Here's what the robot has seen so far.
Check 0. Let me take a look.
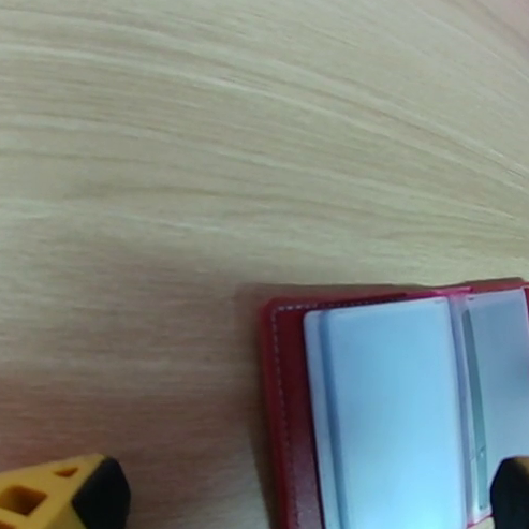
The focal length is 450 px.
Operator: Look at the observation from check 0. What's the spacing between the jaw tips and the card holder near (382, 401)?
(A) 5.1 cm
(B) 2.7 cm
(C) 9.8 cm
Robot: A
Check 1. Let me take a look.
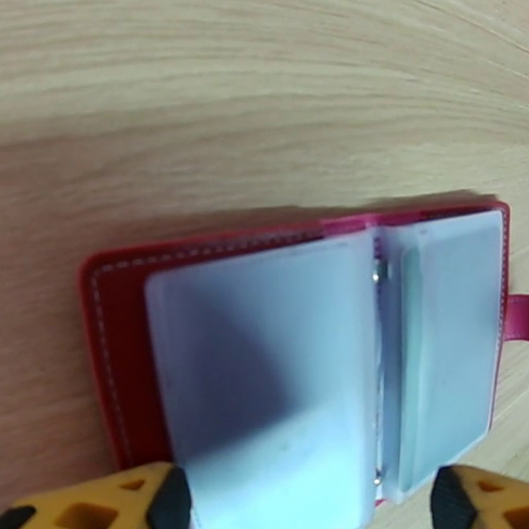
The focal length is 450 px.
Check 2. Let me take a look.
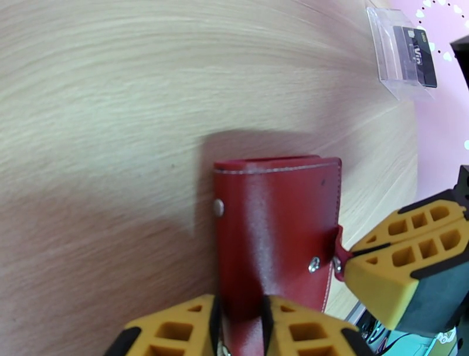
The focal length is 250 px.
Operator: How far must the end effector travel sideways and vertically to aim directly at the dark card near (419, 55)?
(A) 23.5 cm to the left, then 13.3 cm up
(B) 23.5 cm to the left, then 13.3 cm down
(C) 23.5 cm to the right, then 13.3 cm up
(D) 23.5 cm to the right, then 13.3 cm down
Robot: C
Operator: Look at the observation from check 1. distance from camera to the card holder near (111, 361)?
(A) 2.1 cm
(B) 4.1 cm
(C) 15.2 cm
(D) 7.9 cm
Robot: D
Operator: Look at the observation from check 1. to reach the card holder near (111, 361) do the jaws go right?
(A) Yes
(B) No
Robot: B
